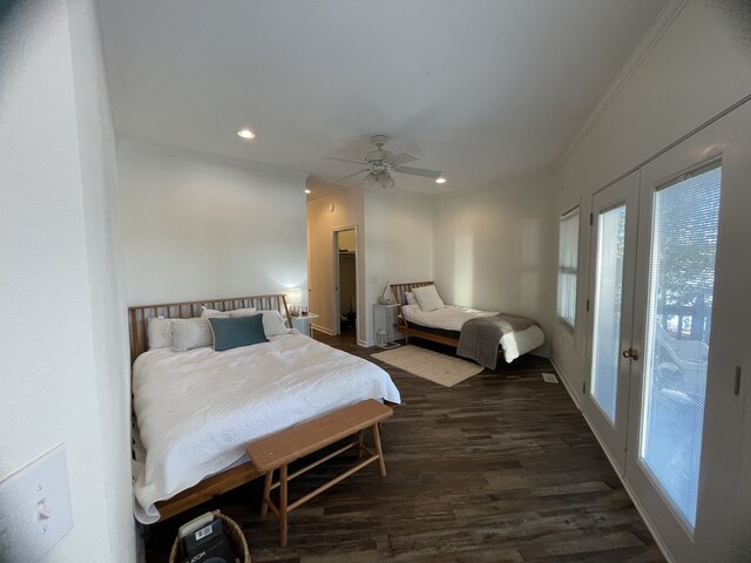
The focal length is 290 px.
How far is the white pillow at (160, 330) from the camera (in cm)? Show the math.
Edge pixels: (159, 316), (159, 348)
Physical span ≈ 33.7 cm
Apparent span = 348 - 316 = 32 px
Distance = focal length × physical span / apparent span = 290 × 33.7 / 32 = 305.4 cm
